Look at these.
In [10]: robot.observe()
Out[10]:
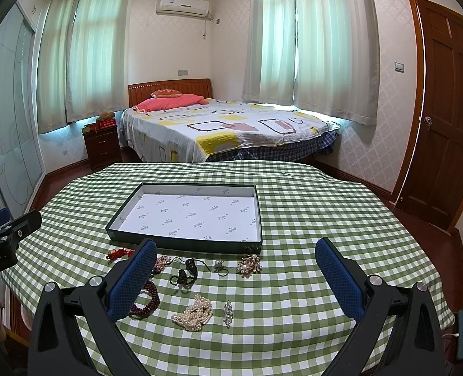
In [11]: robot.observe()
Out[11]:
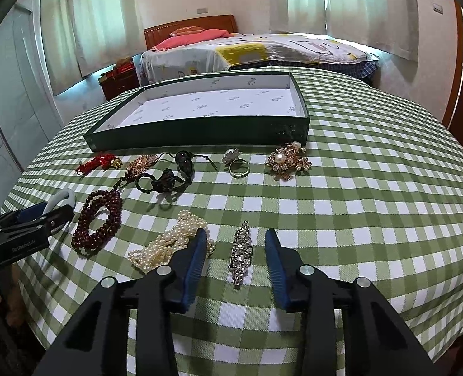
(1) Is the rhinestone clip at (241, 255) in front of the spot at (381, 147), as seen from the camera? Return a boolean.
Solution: True
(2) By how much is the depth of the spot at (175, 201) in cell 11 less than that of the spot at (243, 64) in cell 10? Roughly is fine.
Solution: 2030 millimetres
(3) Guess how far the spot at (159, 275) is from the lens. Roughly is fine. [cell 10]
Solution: 296 millimetres
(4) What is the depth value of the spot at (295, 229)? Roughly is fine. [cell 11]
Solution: 130 millimetres
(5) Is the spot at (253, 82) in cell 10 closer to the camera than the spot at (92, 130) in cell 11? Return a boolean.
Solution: False
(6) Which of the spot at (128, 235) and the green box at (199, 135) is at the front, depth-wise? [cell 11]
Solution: The spot at (128, 235)
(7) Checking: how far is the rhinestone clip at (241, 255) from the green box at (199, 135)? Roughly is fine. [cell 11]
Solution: 142 millimetres
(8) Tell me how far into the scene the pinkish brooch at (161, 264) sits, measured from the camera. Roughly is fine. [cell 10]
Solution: 314 millimetres
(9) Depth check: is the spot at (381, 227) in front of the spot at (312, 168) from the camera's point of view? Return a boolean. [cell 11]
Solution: True
